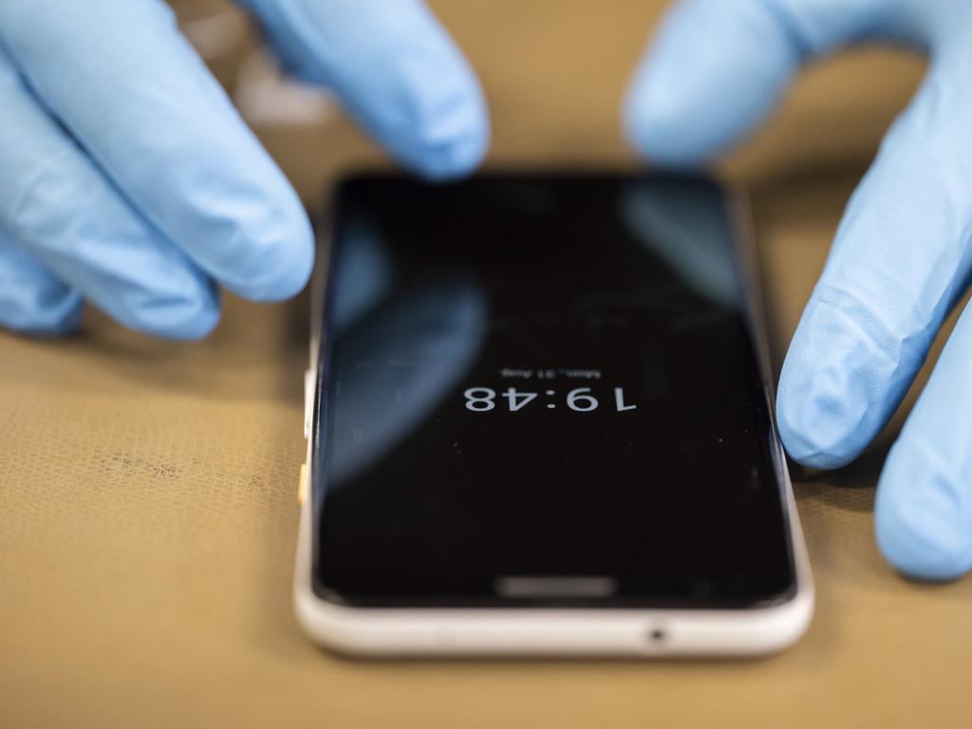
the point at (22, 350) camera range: 26 cm
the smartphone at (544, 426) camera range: 23 cm
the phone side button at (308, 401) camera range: 24 cm
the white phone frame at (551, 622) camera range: 21 cm
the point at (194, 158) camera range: 24 cm
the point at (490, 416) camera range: 24 cm
